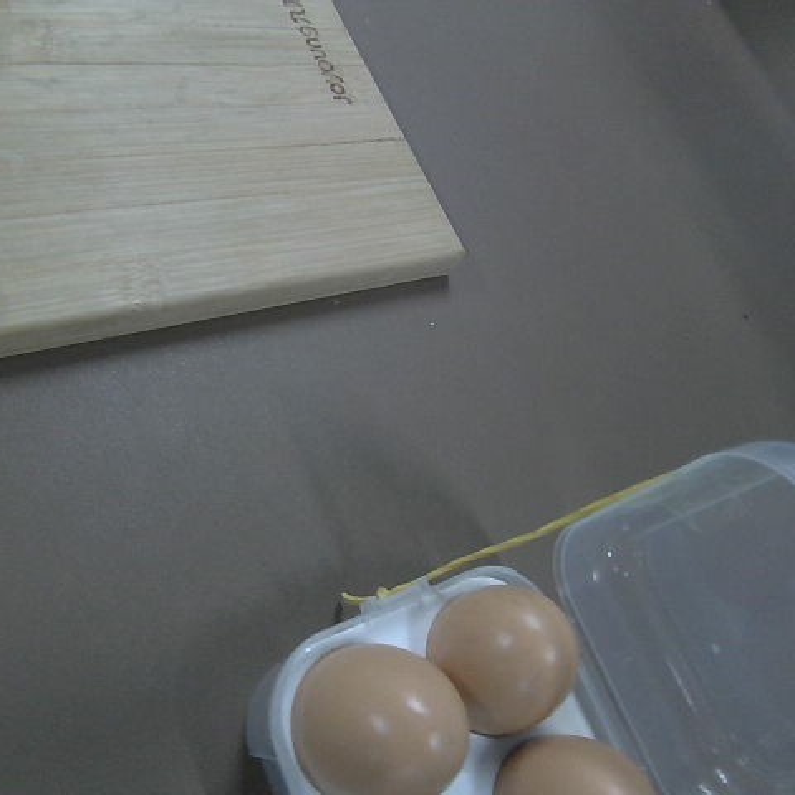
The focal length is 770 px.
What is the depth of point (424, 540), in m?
0.285
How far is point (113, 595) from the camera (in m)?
0.233
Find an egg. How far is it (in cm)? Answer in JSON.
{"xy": [376, 719], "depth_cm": 19.3}
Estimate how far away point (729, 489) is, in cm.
20.3
